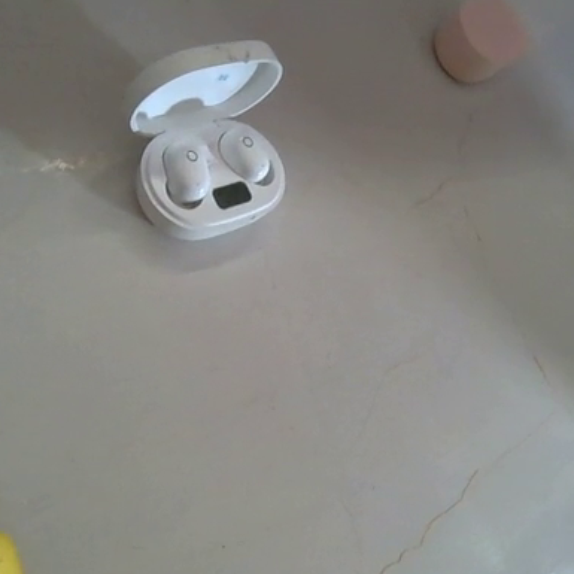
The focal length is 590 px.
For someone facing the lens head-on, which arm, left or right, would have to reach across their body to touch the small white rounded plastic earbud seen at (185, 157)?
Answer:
Left.
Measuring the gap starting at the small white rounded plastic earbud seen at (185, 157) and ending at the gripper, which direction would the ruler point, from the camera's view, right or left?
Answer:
Right.
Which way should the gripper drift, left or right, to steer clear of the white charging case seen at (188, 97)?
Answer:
Right.
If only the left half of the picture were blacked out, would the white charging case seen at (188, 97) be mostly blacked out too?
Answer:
Yes.
